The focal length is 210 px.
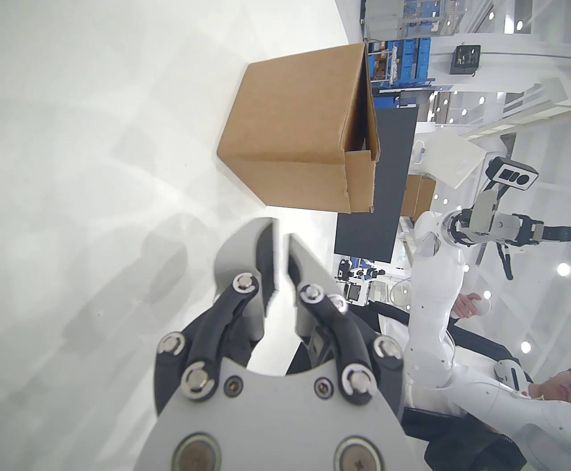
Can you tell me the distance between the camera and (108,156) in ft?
0.276

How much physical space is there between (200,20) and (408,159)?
1.072 meters

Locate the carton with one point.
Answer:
(294, 134)

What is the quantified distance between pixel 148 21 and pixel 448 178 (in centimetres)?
128.4

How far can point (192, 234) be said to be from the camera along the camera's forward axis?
13.2cm

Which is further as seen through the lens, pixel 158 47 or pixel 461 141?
pixel 461 141

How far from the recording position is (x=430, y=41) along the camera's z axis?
5.238 meters

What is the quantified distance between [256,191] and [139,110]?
0.104 metres

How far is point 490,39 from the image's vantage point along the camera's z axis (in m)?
4.840

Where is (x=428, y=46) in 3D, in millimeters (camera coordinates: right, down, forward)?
(4080, -5231, 5296)

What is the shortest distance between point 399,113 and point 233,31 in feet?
3.405

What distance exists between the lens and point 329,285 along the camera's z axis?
0.310 ft

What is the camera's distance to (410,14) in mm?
4011

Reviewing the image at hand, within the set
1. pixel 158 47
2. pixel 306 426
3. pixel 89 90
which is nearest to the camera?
pixel 306 426

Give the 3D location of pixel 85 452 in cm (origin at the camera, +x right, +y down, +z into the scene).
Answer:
(-8.8, 9.8, 8.4)

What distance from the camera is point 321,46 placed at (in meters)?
0.293

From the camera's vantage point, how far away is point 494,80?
5289 millimetres

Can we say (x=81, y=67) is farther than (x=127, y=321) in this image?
No
